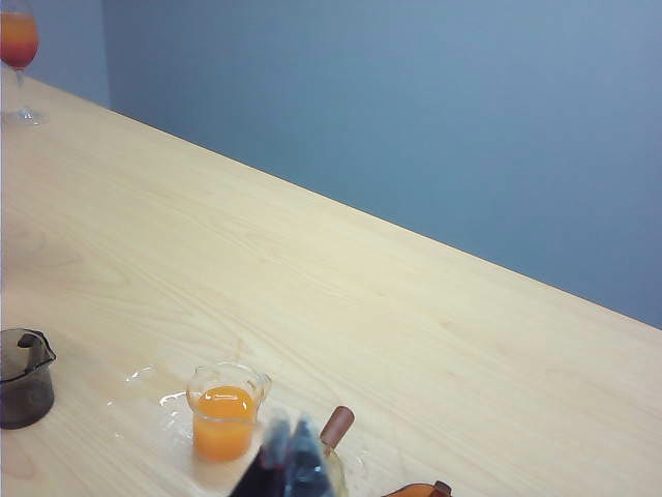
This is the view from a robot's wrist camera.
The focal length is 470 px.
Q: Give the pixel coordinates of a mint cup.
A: No mint cup in view, so I can't say.
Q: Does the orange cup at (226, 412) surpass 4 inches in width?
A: No
